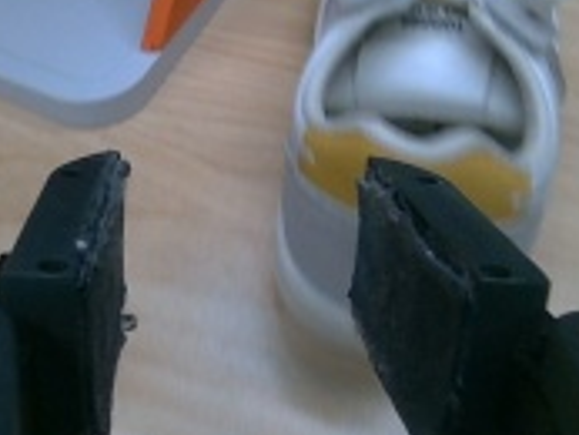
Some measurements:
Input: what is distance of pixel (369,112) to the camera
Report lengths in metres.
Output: 0.172 metres
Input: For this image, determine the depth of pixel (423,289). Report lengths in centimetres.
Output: 8.7 centimetres
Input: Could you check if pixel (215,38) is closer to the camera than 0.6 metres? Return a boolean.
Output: True
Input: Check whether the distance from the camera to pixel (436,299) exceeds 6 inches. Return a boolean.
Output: False
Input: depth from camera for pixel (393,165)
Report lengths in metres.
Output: 0.108 metres
